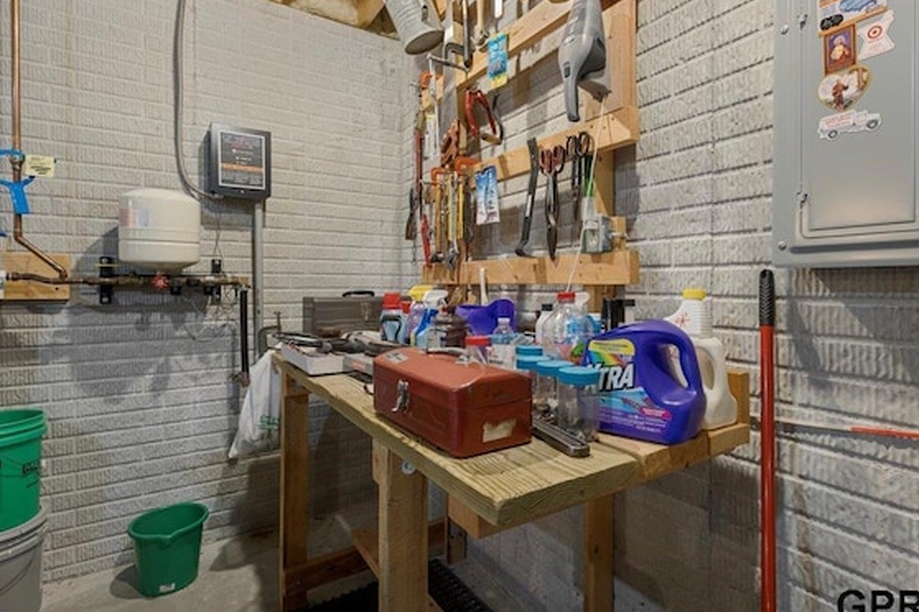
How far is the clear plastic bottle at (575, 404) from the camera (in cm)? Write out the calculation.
Edges: (590, 366), (587, 442)
Actual size ≈ 13.8 cm
Size in the image = √((590 - 587)² + (442 - 366)²) = 76 px
Focal length ≈ 480 px
Depth = focal length × actual size / size in the image = 480 × 13.8 / 76 = 87.2 cm
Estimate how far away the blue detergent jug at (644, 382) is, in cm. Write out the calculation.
Edges: (654, 319), (654, 444)
Actual size ≈ 21.6 cm
Size in the image = 444 - 319 = 125 px
Depth = focal length × actual size / size in the image = 480 × 21.6 / 125 = 82.9 cm
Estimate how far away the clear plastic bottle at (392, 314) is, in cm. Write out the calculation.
Edges: (394, 291), (389, 341)
Actual size ≈ 17.2 cm
Size in the image = √((394 - 389)² + (341 - 291)²) = 50 px
Depth = focal length × actual size / size in the image = 480 × 17.2 / 50 = 165.1 cm
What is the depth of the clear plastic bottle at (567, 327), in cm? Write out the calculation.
Edges: (576, 293), (549, 356)
Actual size ≈ 15.4 cm
Size in the image = √((576 - 549)² + (356 - 293)²) = 69 px
Depth = focal length × actual size / size in the image = 480 × 15.4 / 69 = 107.1 cm
